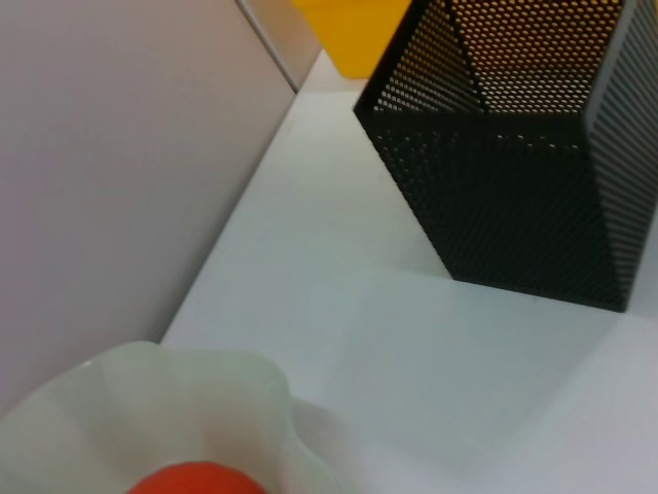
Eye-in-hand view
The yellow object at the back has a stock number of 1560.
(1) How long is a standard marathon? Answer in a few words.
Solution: About 42.2 kilometres
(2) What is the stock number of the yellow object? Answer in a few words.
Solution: Stock number 1560
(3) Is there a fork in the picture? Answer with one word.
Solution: No
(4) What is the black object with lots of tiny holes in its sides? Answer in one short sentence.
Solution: It is an open mesh container, like a pen holder.
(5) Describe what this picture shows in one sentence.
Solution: A black mesh holder stands on a white surface, with a pale wavy-edged dish holding something red in the near corner and a yellow object behind.
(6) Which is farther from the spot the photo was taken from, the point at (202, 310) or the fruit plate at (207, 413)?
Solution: The point at (202, 310)
